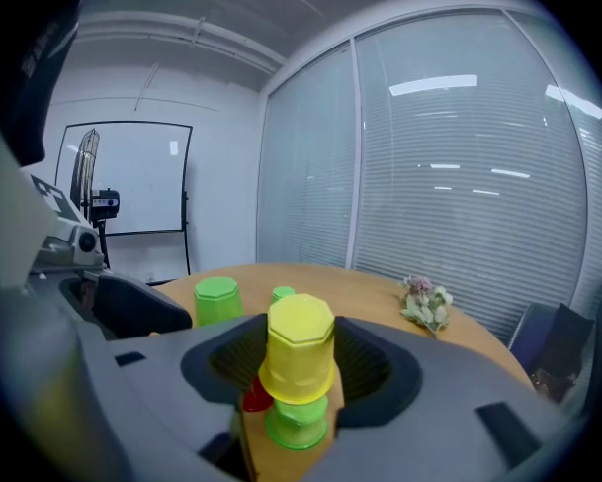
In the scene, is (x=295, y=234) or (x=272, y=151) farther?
(x=272, y=151)

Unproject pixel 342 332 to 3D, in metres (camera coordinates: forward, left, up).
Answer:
(0.085, -0.027, -0.059)

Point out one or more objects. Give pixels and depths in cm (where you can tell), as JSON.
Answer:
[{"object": "inverted yellow plastic cup", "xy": [301, 355], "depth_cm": 8.3}, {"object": "small green plastic cup", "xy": [299, 426]}]

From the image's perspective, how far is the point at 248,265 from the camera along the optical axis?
0.681m

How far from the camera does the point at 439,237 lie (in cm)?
46.6

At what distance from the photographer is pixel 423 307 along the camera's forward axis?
12.22 inches

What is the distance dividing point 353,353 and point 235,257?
1.648m

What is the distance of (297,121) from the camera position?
100.6cm

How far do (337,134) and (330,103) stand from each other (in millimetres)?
272

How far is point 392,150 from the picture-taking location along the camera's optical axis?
1.874 feet

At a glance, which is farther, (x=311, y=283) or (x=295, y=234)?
(x=295, y=234)

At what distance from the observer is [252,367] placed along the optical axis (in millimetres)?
72

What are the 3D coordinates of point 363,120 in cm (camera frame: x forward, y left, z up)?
(64.3, -33.6, 65.6)

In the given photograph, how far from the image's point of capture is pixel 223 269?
0.593 metres

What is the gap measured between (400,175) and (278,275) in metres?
0.693

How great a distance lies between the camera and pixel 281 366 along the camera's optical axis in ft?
0.284

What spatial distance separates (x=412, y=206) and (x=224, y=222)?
5.066ft

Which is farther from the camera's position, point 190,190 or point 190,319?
point 190,190
